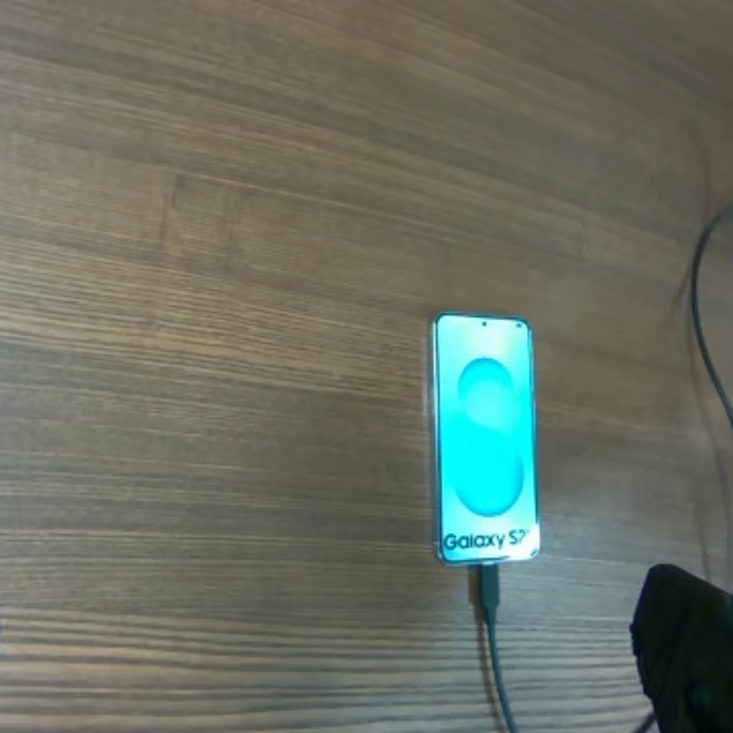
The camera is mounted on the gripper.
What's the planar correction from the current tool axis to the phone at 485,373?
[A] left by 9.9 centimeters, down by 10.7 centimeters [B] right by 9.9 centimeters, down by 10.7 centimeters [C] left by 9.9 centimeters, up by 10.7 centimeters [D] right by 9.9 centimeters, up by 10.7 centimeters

[B]

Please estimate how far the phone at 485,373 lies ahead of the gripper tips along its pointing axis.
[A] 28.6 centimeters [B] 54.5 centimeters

[A]

